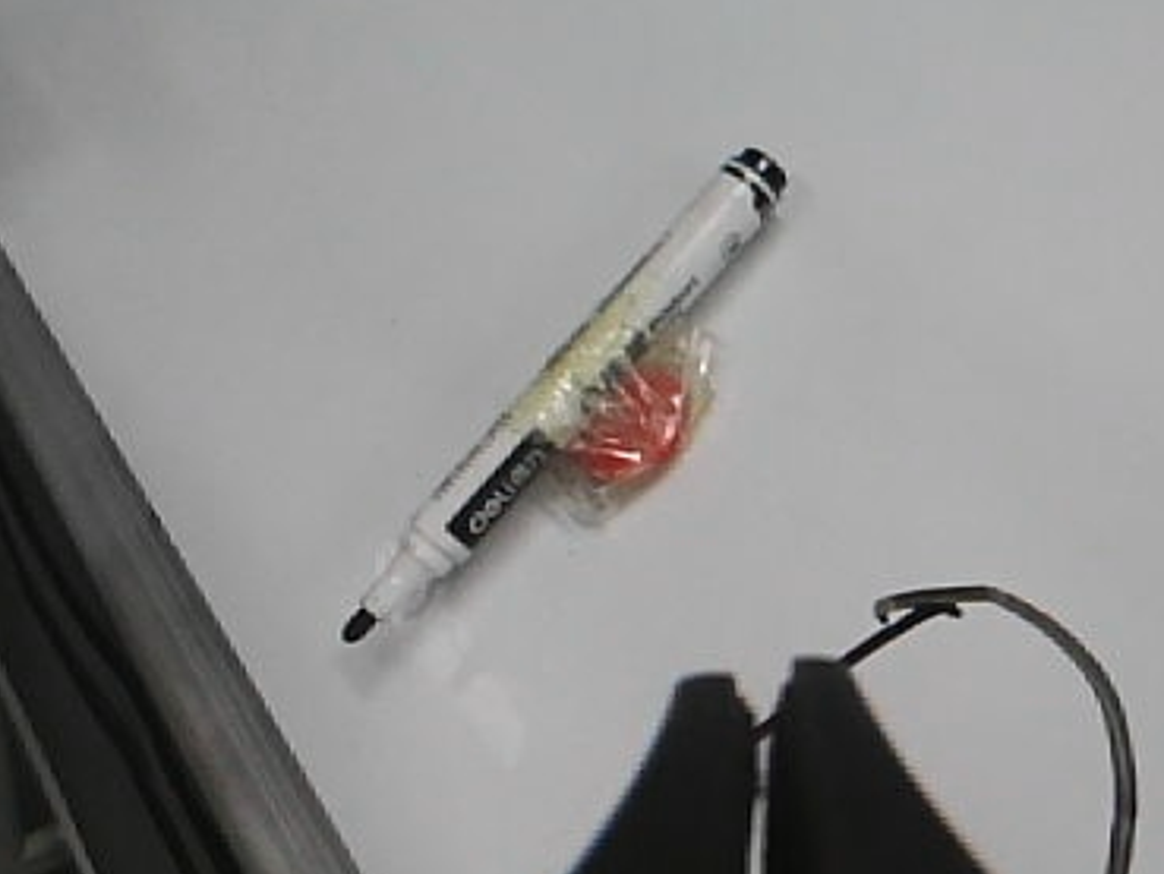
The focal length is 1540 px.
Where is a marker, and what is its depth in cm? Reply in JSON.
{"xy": [723, 219], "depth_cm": 34.8}
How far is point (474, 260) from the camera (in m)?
0.388
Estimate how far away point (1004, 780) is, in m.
0.296
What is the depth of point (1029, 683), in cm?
30.2
